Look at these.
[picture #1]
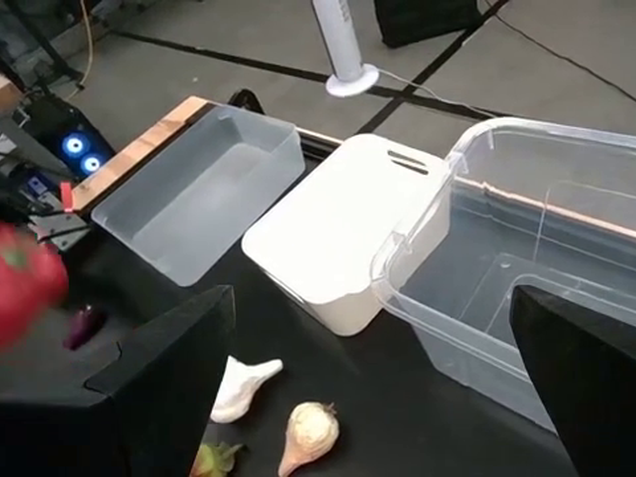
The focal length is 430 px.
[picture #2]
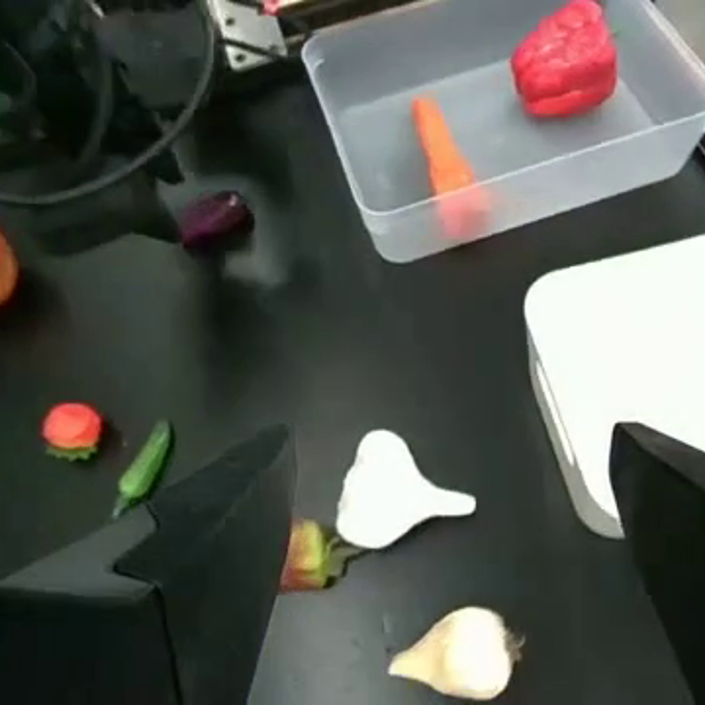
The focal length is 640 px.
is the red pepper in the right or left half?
right
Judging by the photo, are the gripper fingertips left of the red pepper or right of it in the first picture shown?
right
